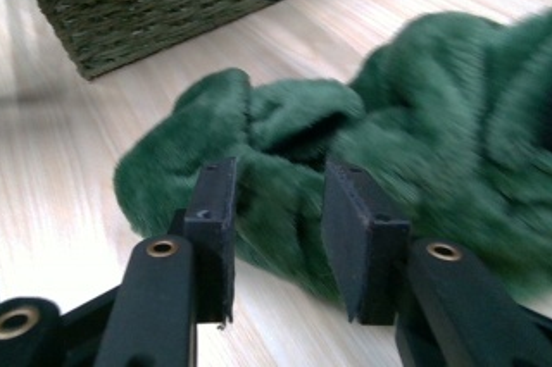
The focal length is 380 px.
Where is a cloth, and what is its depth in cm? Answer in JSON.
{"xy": [435, 121], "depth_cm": 13.9}
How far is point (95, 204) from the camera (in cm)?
22.2
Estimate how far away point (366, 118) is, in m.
0.155
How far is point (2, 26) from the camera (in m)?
0.389
